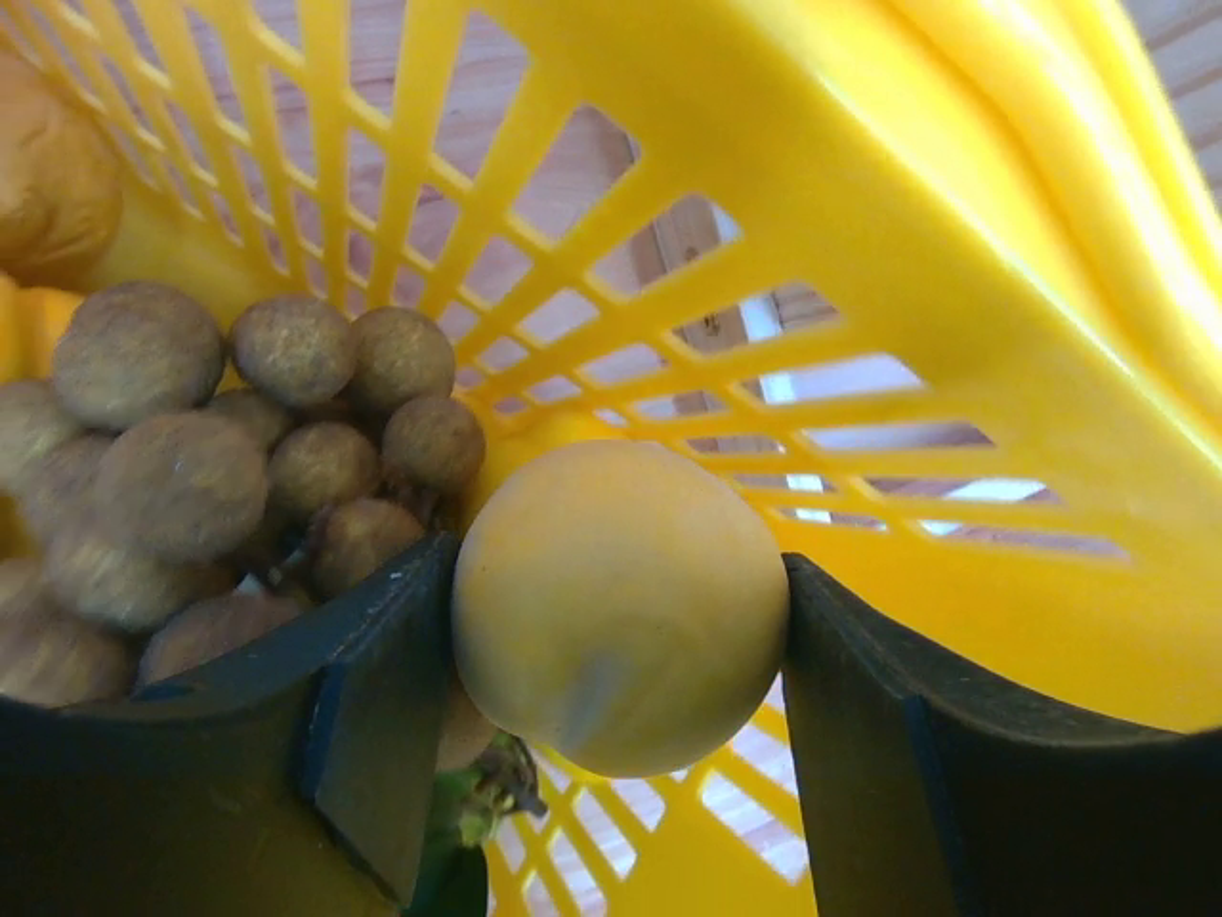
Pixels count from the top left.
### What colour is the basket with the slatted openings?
The basket is yellow.

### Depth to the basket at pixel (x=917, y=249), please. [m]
0.076

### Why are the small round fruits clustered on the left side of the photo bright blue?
The small round fruits clustered on the left are not bright blue; they are brown.

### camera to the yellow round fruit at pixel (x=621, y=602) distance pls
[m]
0.110

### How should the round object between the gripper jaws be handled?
It should be held with a gentle, even grip and lowered slowly to avoid bruising or dropping it.

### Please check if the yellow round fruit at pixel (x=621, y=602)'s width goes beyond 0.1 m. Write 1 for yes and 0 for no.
0

